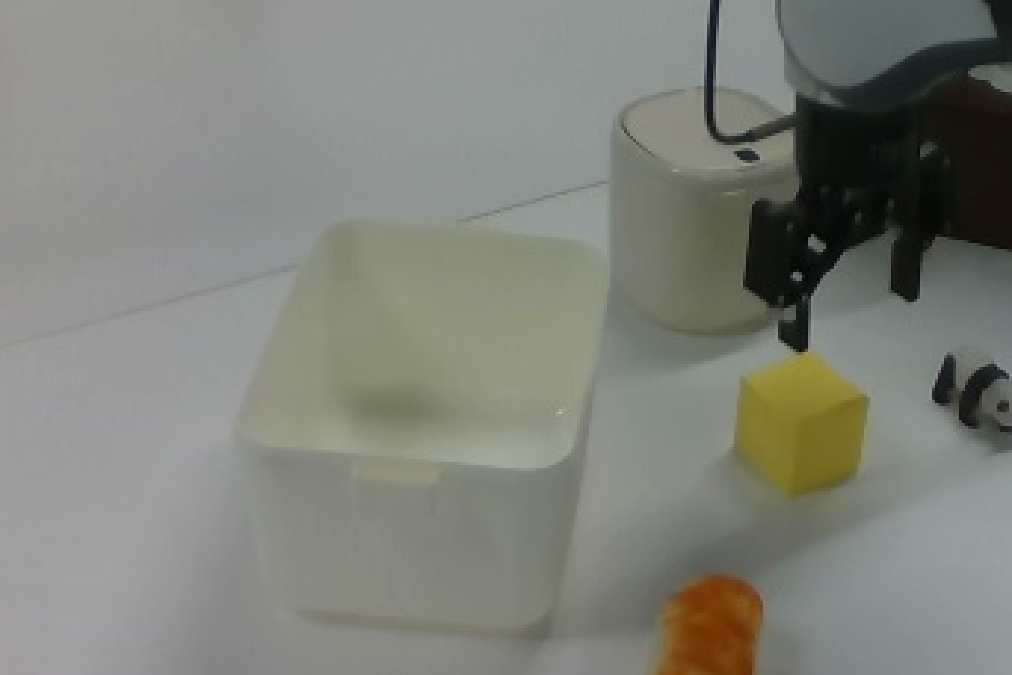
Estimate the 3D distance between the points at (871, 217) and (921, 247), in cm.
5.6
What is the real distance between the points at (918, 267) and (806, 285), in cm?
9.6
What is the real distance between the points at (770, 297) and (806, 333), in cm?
4.6
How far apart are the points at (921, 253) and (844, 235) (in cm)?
8.2
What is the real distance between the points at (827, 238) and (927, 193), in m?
0.089
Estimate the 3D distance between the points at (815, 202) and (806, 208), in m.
0.007
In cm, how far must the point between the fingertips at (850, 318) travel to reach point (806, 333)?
4.9
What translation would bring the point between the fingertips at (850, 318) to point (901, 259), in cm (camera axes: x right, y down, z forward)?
3.2, -3.7, 0.9
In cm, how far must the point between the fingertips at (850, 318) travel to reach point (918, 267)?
5.3
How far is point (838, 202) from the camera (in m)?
1.053
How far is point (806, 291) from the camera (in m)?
1.068
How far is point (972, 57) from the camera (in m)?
0.813
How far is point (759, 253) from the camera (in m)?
1.052
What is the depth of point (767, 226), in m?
1.039
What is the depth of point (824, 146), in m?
1.023
